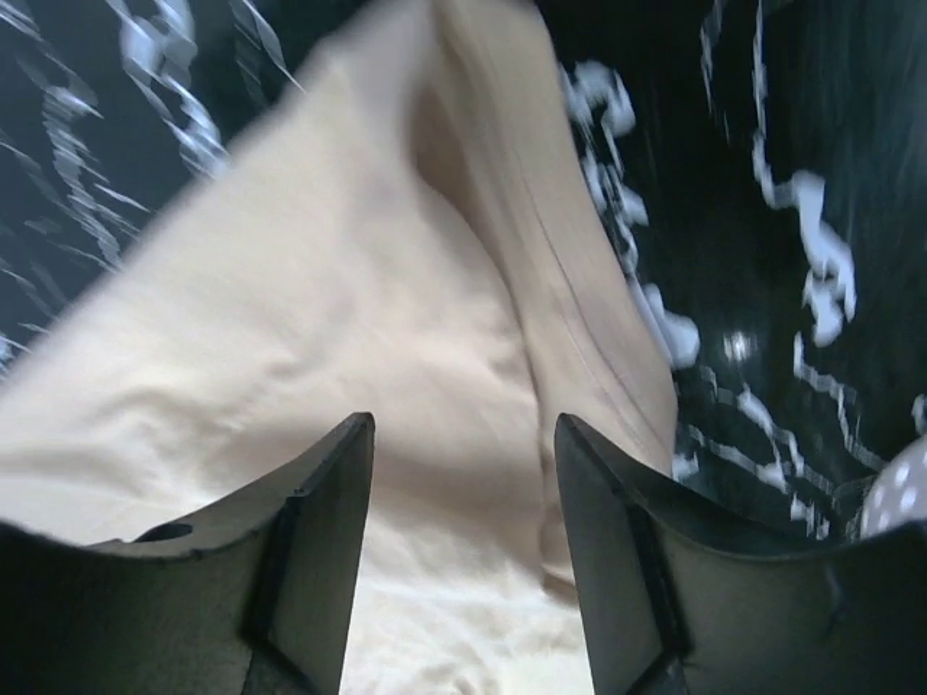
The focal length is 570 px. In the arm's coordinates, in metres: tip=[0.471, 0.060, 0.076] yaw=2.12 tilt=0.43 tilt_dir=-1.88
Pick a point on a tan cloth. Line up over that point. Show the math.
Tan cloth: at (397, 257)
Going straight down, the gripper lands at: (517, 314)
Error right in the picture ~ -0.044 m
Error up in the picture ~ 0.018 m
Picture right, in the arm's axes = (cos(yaw), sin(yaw)) = (cos(2.12), sin(2.12)) = (-0.522, 0.853)
Picture up, in the arm's axes = (-sin(yaw), cos(yaw)) = (-0.853, -0.522)
Move = error right * picture right + error up * picture up = -0.044 * (-0.522, 0.853) + 0.018 * (-0.853, -0.522) = (0.008, -0.047) m
Target = tip + move = (0.471, 0.060) + (0.008, -0.047) = (0.479, 0.013) m
Length of the move = sqrt(0.008**2 + (-0.047)**2) = 0.048 m
Lined up already (within 0.02 m)? 0.048 >= 0.02, so no
